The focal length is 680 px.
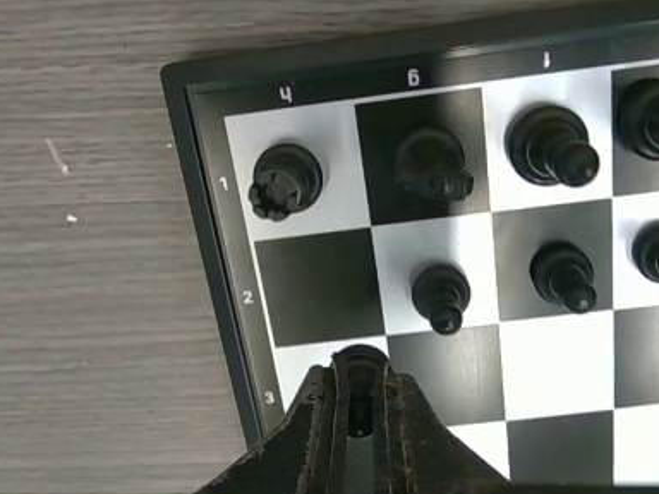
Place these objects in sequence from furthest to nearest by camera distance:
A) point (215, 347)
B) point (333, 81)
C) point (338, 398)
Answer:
point (215, 347)
point (333, 81)
point (338, 398)

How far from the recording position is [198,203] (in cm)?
18.0

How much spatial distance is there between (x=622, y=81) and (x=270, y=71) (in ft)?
0.279

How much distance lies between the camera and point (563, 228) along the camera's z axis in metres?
0.173

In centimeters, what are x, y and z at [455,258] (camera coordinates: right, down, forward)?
(3.4, 0.3, 17.8)

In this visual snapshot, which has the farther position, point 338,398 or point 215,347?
point 215,347

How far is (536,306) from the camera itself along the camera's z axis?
17.9cm

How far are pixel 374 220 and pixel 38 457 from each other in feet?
0.466

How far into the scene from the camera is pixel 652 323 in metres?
0.178

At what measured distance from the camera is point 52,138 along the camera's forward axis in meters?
0.194

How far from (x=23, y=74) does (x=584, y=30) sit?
14.5 cm

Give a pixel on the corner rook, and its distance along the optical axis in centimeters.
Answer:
(287, 180), 15.0 centimeters

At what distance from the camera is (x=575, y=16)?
15.9cm

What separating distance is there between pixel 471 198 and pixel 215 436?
0.114 meters

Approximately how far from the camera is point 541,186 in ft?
0.551

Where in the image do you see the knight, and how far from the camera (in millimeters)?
[429,165], 148 millimeters

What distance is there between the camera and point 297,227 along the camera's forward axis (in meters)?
0.179

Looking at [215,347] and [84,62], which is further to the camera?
[215,347]

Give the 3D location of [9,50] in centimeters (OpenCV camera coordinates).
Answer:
(-8.4, -5.2, 18.8)
